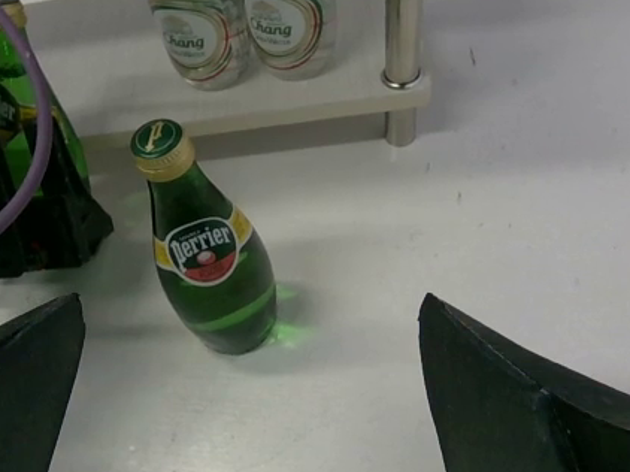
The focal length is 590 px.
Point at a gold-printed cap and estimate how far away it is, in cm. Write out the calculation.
Location: (161, 150)
Edge pixels: (148, 122), (175, 177)
Apparent span = sqrt((175 - 148)^2 + (177 - 122)^2) = 61 px
Real span: about 2.8 cm
Depth = focal length * real span / apparent span = 590 * 2.8 / 61 = 27.1 cm
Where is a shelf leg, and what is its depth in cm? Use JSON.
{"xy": [408, 18], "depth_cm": 38.5}
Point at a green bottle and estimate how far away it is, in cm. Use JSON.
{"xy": [12, 94], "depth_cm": 36.3}
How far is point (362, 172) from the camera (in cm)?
47.5
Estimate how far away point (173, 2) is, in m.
0.393
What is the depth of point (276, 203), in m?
0.471
